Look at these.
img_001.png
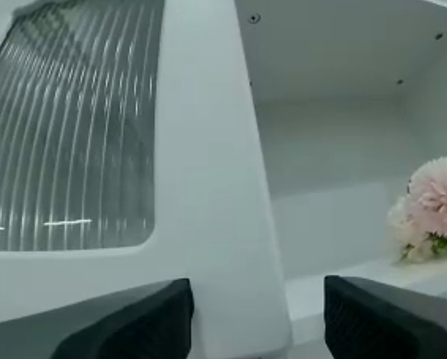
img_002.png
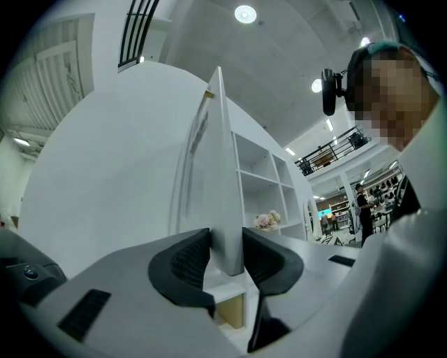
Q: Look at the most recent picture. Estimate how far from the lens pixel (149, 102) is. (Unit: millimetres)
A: 729mm.
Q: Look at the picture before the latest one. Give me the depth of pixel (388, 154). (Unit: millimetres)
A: 390mm.
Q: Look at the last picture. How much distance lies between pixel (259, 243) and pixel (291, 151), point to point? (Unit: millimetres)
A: 7169mm.
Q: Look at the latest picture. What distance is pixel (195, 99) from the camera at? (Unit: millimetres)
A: 1108mm.
